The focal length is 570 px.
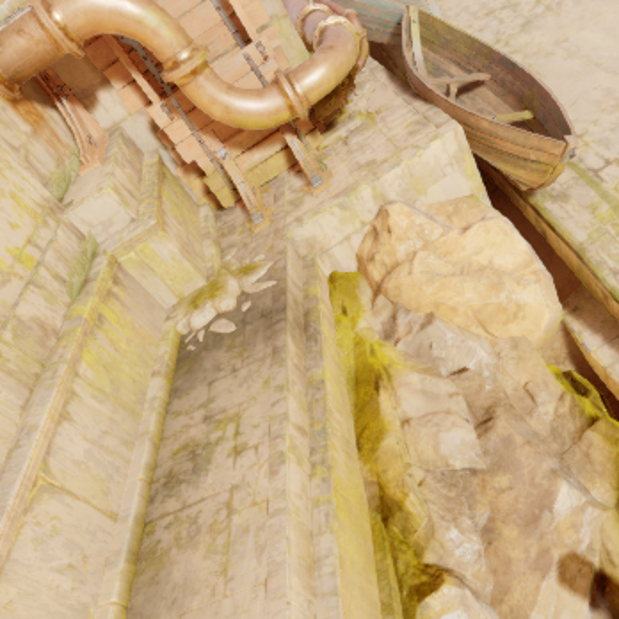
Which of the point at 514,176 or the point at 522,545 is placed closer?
the point at 522,545

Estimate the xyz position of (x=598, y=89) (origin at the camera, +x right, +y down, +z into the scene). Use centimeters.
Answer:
(464, -345, 912)

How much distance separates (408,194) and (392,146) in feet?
2.57

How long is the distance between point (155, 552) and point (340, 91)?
275 inches

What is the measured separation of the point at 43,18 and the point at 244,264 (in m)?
3.47

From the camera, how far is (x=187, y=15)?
9.15 m

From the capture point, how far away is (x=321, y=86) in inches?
352

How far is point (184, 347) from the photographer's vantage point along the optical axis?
766cm

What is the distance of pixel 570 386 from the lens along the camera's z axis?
22.8 ft

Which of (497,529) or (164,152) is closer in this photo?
(497,529)

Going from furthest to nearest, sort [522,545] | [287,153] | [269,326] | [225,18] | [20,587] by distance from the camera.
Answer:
1. [287,153]
2. [225,18]
3. [269,326]
4. [522,545]
5. [20,587]

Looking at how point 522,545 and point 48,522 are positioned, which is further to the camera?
point 522,545

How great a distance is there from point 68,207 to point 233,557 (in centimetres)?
507

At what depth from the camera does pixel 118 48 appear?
9.03 meters

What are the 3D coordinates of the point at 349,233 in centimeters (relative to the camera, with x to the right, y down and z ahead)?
(65, -103, 858)

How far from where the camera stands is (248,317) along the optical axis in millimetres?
7343

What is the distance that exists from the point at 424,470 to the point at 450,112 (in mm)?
5362

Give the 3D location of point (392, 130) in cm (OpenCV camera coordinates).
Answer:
(134, -261, 911)

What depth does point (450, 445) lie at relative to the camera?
5985mm

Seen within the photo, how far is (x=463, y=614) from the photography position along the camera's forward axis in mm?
4878

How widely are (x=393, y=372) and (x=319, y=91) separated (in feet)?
14.5

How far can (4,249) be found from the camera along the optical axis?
6568mm

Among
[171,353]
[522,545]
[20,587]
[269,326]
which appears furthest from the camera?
[171,353]
